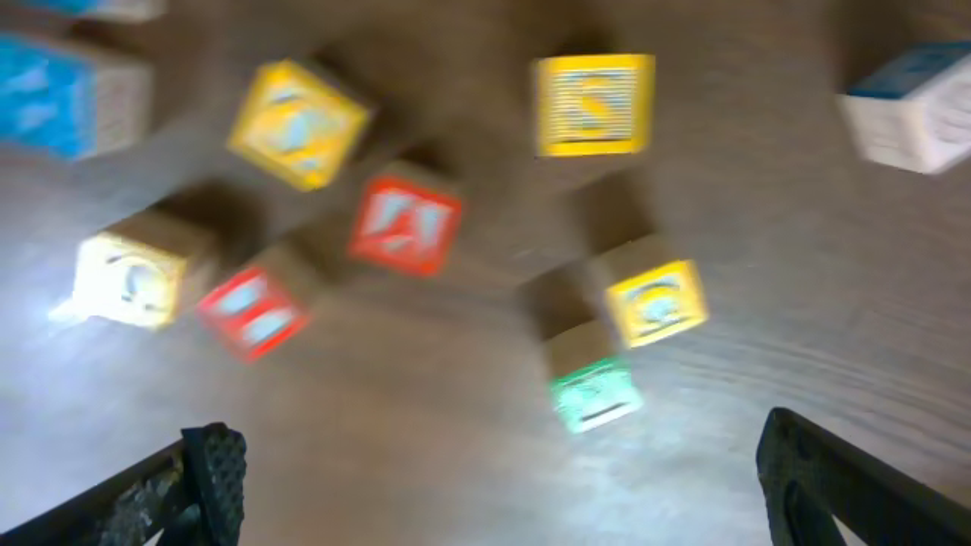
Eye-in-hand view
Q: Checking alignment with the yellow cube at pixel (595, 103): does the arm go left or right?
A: right
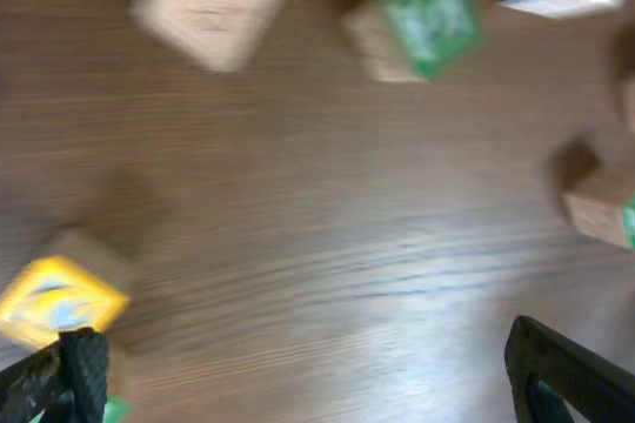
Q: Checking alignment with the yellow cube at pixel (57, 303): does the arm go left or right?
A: left
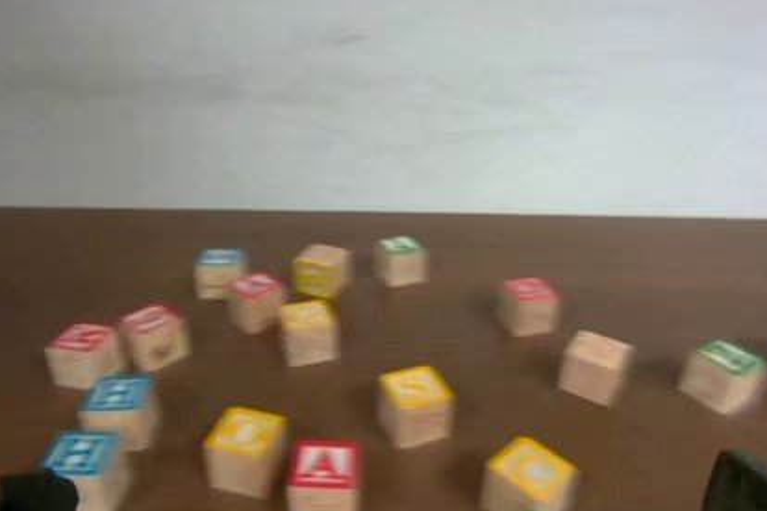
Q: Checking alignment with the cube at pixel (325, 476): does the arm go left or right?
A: left
